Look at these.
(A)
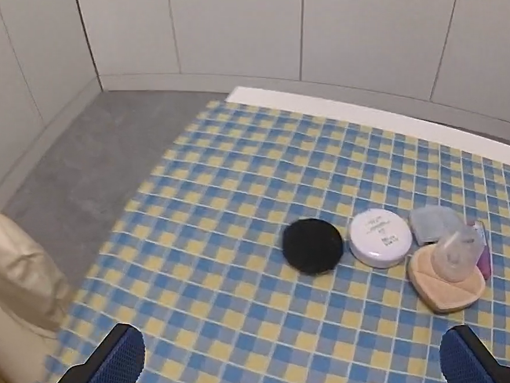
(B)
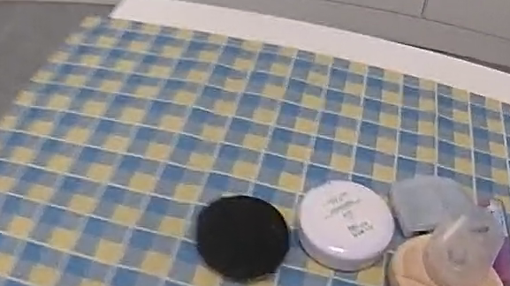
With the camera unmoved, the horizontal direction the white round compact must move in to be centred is left.
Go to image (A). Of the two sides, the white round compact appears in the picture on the right.
